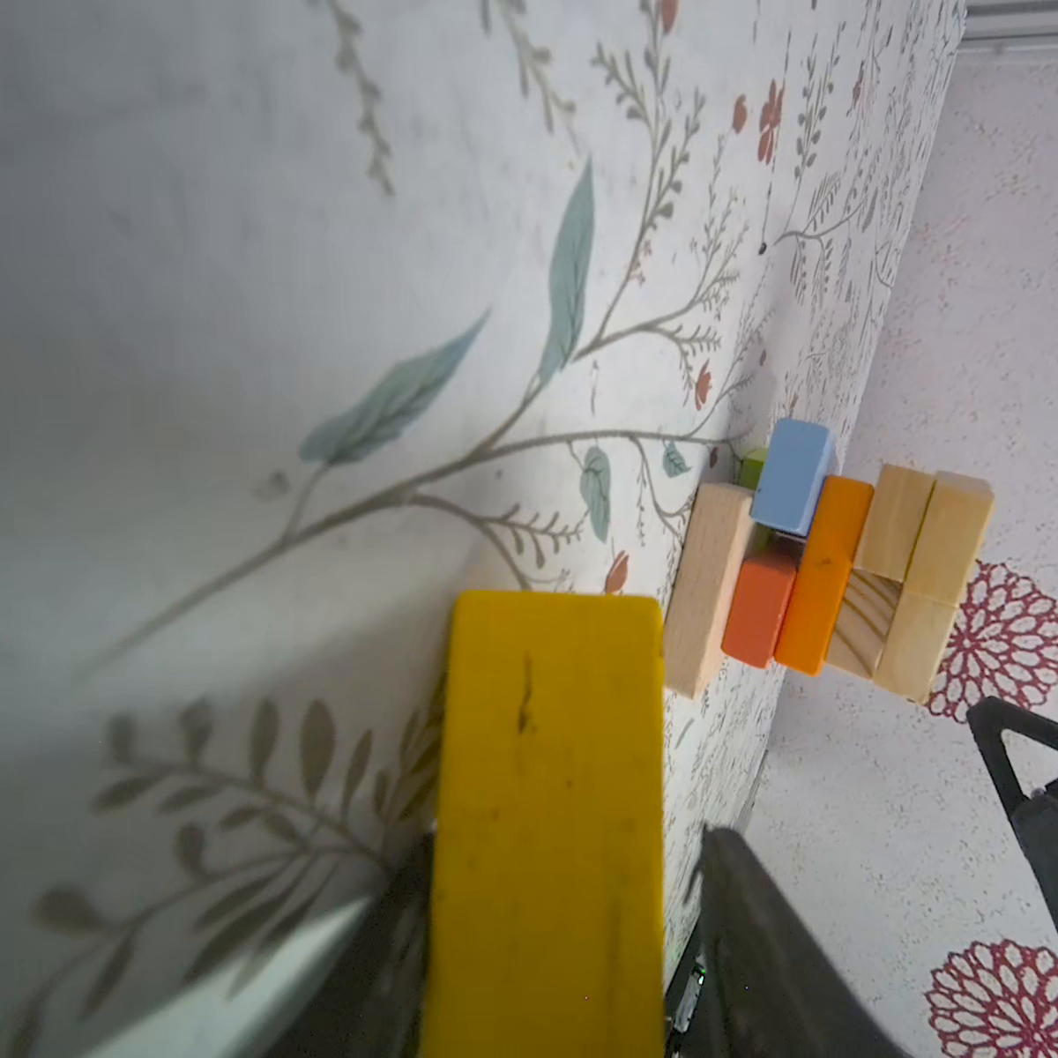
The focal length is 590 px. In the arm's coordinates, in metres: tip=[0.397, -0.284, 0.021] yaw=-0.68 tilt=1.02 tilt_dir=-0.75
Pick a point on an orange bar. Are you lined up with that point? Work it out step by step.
Orange bar: pixel (843, 504)
Going straight down, the gripper lands at: (473, 798)
Error right in the picture ≈ 0.128 m
Error up in the picture ≈ 0.006 m
Picture right, in the arm's axes = (cos(yaw), sin(yaw)) = (cos(-0.68), sin(-0.68)) = (0.778, -0.629)
Picture up, in the arm's axes = (-sin(yaw), cos(yaw)) = (0.629, 0.778)
Move = error right × picture right + error up × picture up = 0.128 × (0.778, -0.629) + 0.006 × (0.629, 0.778) = (0.103, -0.076) m
New position = tip + move = (0.397, -0.284) + (0.103, -0.076) = (0.500, -0.360) m
Distance to move = √(0.103² + (-0.076)²) = 0.128 m
Lined up (within 0.02 m)? 0.128 ≥ 0.02, so no
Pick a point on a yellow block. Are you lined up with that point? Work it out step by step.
Yellow block: pixel (549, 839)
Going straight down, the gripper lands at: (473, 798)
Error right in the picture ≈ -0.010 m (as if seen from straight overhead; perspective puts the point's pixel right of the landing spot)
Error up in the picture ≈ 0.020 m (as if seen from straight overhead; perspective puts the point's pixel below the landing spot)
Picture right, in the arm's axes = (cos(yaw), sin(yaw)) = (cos(-0.68), sin(-0.68)) = (0.778, -0.629)
Picture up, in the arm's axes = (-sin(yaw), cos(yaw)) = (0.629, 0.778)
Move = error right × picture right + error up × picture up = -0.010 × (0.778, -0.629) + 0.020 × (0.629, 0.778) = (0.005, 0.022) m
New position = tip + move = (0.397, -0.284) + (0.005, 0.022) = (0.402, -0.262) m
Distance to move = √(0.005² + 0.022²) = 0.023 m
Lined up (within 0.02 m)? 0.023 ≥ 0.02, so no
